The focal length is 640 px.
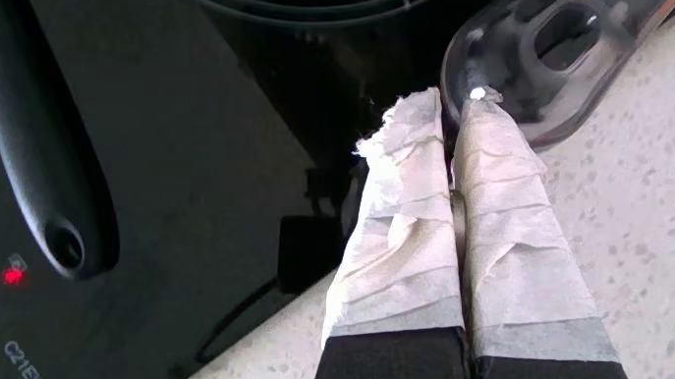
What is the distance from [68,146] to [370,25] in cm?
11.9

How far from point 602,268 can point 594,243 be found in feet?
0.034

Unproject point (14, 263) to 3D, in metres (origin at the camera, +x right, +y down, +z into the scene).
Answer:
(-0.117, 0.026, 0.242)

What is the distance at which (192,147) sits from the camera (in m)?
0.244

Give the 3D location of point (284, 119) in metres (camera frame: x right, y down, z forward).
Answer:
(-0.020, -0.027, 0.244)

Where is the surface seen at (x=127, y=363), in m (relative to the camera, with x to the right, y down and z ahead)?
(-0.076, 0.063, 0.243)

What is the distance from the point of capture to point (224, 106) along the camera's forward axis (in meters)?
0.244

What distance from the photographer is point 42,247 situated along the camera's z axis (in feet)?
0.745

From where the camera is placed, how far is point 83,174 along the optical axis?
23.3 cm

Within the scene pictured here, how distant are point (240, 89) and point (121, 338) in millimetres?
101

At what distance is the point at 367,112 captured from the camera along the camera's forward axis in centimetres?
24.4

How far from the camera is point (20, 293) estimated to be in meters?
0.242

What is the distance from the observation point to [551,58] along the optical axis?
139mm

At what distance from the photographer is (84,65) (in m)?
0.243

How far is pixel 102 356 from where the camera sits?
24.3 cm

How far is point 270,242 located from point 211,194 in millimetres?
28

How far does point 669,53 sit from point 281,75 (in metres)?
0.155

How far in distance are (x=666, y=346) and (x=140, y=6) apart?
0.243 m
